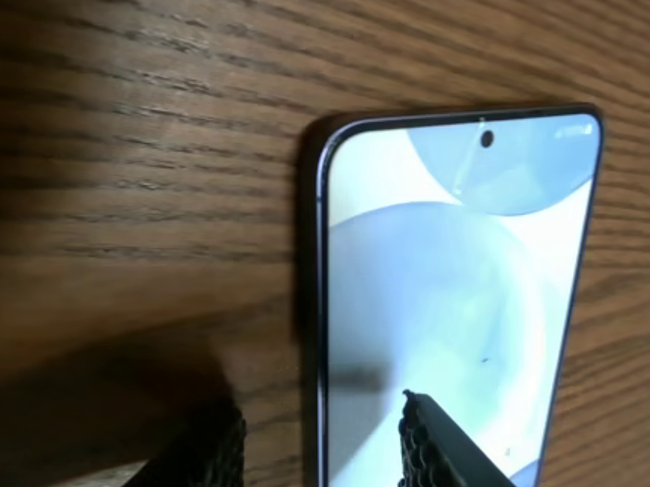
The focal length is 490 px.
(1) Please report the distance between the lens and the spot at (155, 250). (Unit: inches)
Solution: 3.1 inches
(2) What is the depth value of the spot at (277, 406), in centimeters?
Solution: 10.1 centimeters
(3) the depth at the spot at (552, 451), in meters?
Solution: 0.166 meters
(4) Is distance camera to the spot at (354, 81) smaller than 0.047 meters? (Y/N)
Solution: N
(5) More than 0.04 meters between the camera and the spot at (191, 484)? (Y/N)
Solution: Y
